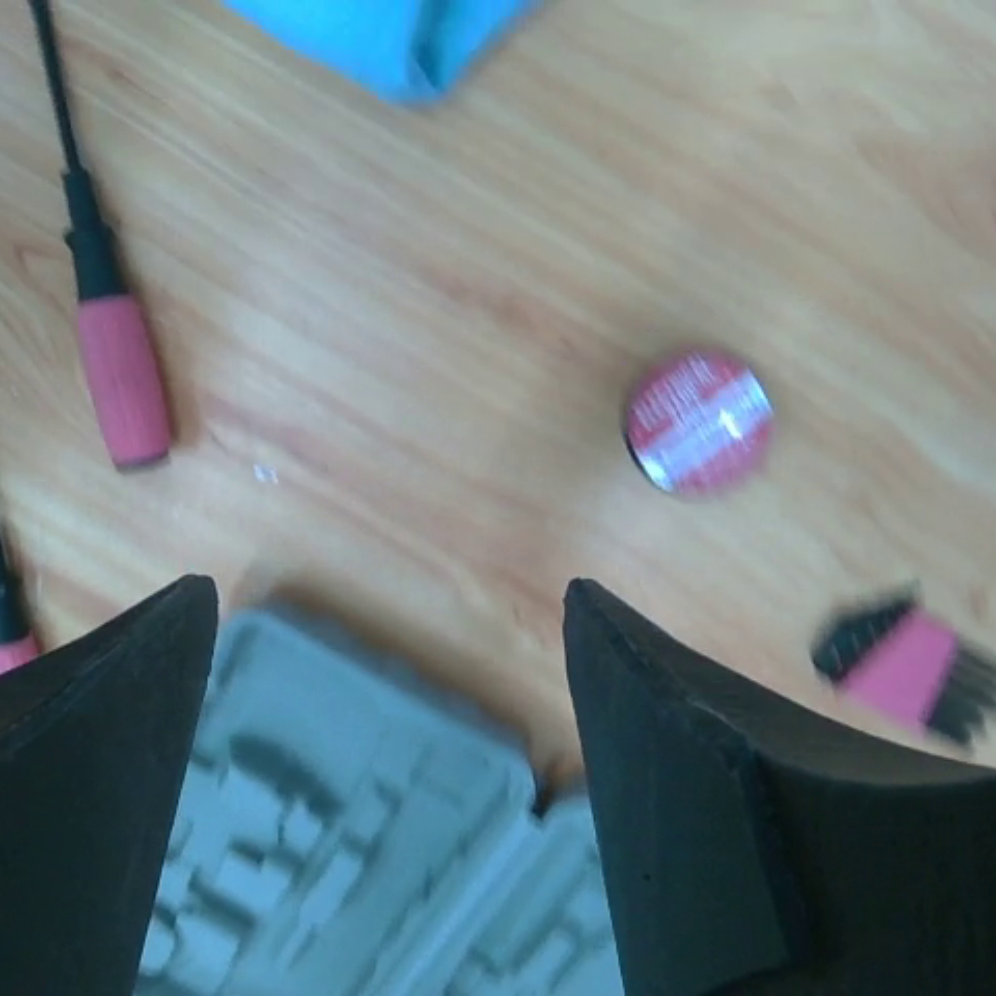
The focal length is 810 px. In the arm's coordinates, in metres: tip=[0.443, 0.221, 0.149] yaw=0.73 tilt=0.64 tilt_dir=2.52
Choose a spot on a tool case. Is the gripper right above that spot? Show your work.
Tool case: at (360, 851)
Where the gripper would land: (462, 459)
Gap right in the picture ≈ -0.036 m
Gap up in the picture ≈ -0.153 m
Picture right, in the arm's axes = (cos(yaw), sin(yaw)) = (cos(0.73), sin(0.73)) = (0.745, 0.667)
Picture up, in the arm's axes = (-sin(yaw), cos(yaw)) = (-0.667, 0.745)
Move = gap right × picture right + gap up × picture up = -0.036 × (0.745, 0.667) + (-0.153) × (-0.667, 0.745) = (0.075, -0.138) m
Goal = tip + move = (0.443, 0.221) + (0.075, -0.138) = (0.518, 0.083) m
Length of the move = √(0.075² + (-0.138)²) = 0.157 m
Lined up (within 0.02 m)? 0.157 ≥ 0.02, so no
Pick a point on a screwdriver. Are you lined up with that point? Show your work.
Screwdriver: at (121, 364)
Where the gripper would land: (462, 459)
Gap right in the picture ≈ -0.108 m
Gap up in the picture ≈ 0.032 m
Picture right, in the arm's axes = (cos(yaw), sin(yaw)) = (cos(0.73), sin(0.73)) = (0.745, 0.667)
Picture up, in the arm's axes = (-sin(yaw), cos(yaw)) = (-0.667, 0.745)
Move = gap right × picture right + gap up × picture up = -0.108 × (0.745, 0.667) + 0.032 × (-0.667, 0.745) = (-0.102, -0.048) m
Goal = tip + move = (0.443, 0.221) + (-0.102, -0.048) = (0.341, 0.173) m
Length of the move = √((-0.102)² + (-0.048)²) = 0.113 m
Lined up (within 0.02 m)? 0.113 ≥ 0.02, so no
